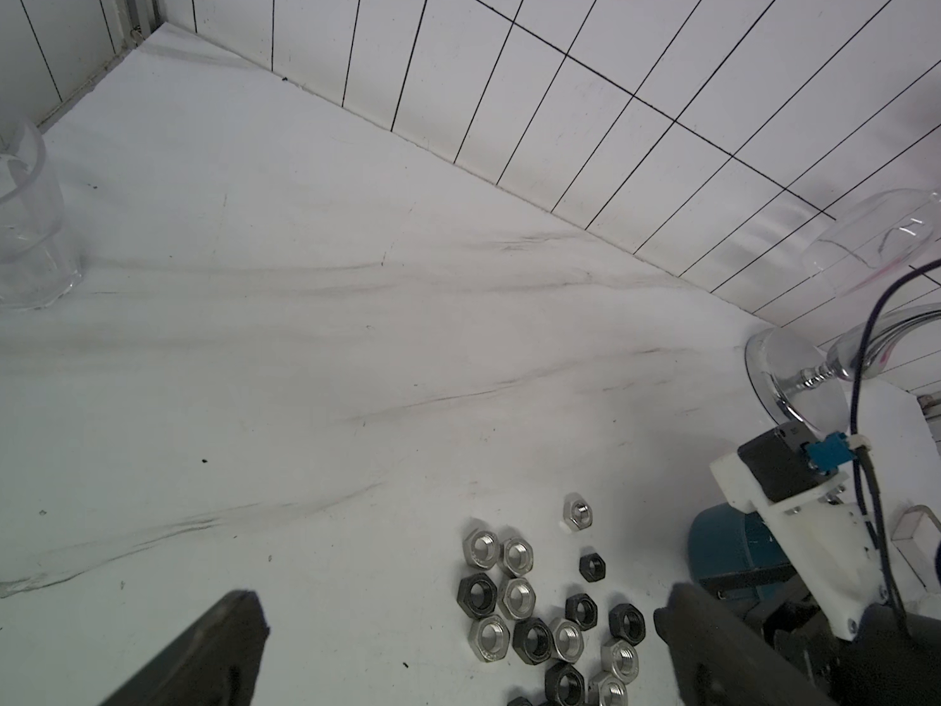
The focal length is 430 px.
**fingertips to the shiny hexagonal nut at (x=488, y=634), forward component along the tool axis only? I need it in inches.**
Approximately 4.5in.

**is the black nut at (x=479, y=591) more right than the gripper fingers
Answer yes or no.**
Yes.

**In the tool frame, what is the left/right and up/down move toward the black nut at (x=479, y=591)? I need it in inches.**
Right: 0.9in; down: 6.9in.

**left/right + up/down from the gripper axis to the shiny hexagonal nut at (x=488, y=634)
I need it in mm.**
Right: 27mm; down: 191mm.

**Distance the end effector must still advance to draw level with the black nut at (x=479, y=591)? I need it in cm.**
Approximately 13.2cm.

